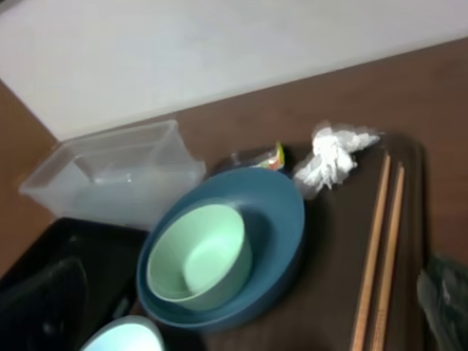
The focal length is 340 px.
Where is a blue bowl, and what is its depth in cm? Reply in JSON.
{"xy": [257, 190], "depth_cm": 42.3}
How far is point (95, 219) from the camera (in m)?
0.553
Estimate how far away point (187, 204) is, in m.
0.441
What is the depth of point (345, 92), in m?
0.559
